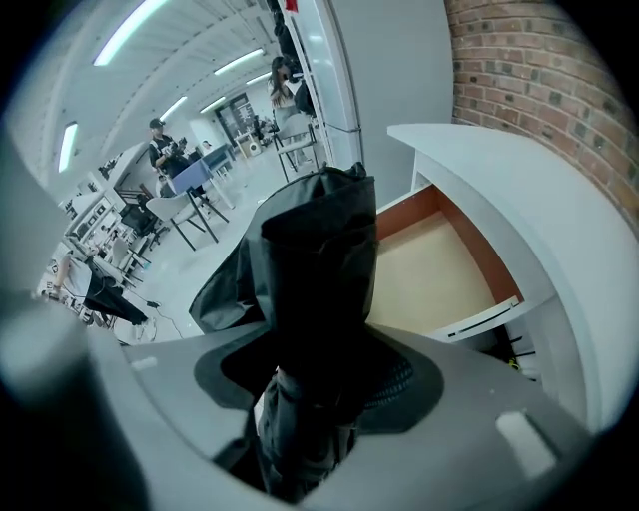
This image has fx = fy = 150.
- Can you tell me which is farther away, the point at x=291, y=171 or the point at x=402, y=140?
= point at x=291, y=171
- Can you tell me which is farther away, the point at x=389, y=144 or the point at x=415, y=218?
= point at x=389, y=144
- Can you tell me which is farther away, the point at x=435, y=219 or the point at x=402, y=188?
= point at x=402, y=188
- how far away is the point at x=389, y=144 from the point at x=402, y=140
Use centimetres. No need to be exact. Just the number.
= 47
